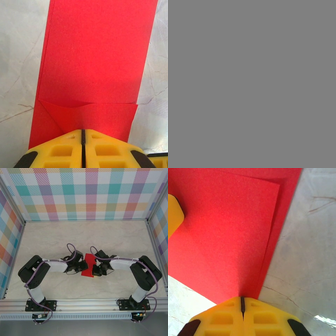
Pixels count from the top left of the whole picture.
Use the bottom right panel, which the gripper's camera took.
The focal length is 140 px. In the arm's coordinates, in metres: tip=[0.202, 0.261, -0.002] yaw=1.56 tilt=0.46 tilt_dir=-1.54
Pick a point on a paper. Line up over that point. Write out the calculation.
Paper: pixel (222, 231)
Going straight down, the gripper lands at: (243, 304)
Gap right in the picture: about -0.012 m
Gap up in the picture: about 0.051 m
Picture right, in the arm's axes = (cos(yaw), sin(yaw)) = (cos(1.56), sin(1.56)) = (0.011, 1.000)
Picture up, in the arm's axes = (-sin(yaw), cos(yaw)) = (-1.000, 0.011)
Move = gap right * picture right + gap up * picture up = -0.012 * (0.011, 1.000) + 0.051 * (-1.000, 0.011) = (-0.051, -0.011) m
Target = tip + move = (0.202, 0.261) + (-0.051, -0.011) = (0.151, 0.250) m
Length of the move = sqrt((-0.051)^2 + (-0.011)^2) = 0.052 m
Lined up to begin with (within 0.02 m)? 0.052 >= 0.02, so no
